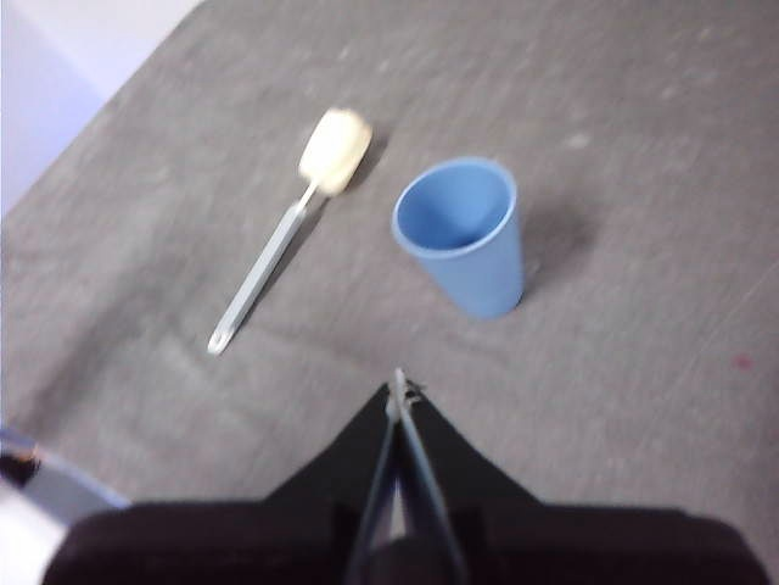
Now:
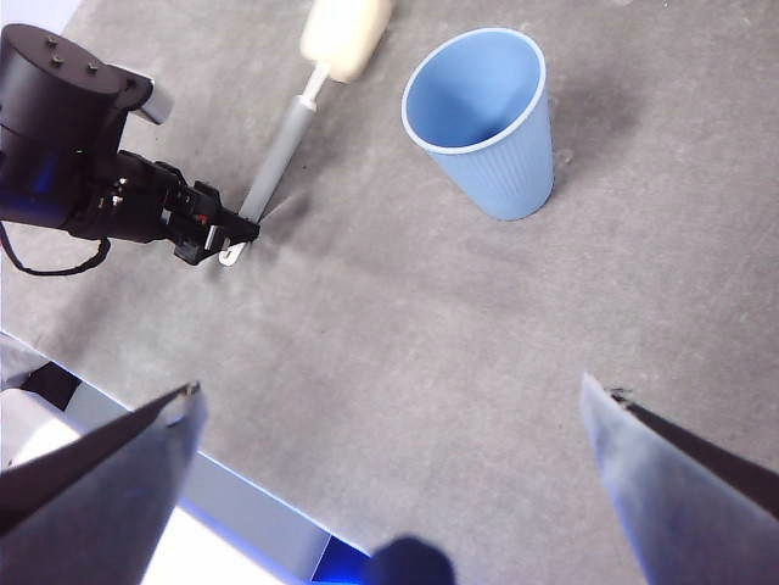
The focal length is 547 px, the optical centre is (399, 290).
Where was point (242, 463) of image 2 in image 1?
hidden
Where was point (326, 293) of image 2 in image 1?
[312, 381]
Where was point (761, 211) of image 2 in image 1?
[703, 319]
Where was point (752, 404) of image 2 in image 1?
[707, 490]
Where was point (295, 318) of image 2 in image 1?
[280, 405]
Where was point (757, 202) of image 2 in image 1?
[699, 311]
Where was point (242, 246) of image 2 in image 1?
[232, 334]
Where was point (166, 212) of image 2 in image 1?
moved
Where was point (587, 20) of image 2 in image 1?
[550, 157]
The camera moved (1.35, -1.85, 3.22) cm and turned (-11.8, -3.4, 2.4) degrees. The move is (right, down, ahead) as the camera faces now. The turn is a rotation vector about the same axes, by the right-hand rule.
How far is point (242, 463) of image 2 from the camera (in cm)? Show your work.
Same point in image 1: hidden, so can't triangulate
Estimated depth ≈ 40.6 cm
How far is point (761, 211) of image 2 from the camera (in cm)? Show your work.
Same point in image 1: (703, 319)
Lens distortion: small
Corrected for the turn = (703, 319) rotated by (11.8, 3.4, -2.4) degrees = (750, 190)
Shift in y = 190 - 211 = -21 px
Pixels from centre = 190 - 290 = -100 px
Depth = (focal length · move down - pixels from centre · move ahead) / shift = (547 · (-1.85) - (-100) · 3.22) / (-21) = (-1011.95 - (-322)) / (-21) = -689.95 / (-21) = 32.9 cm
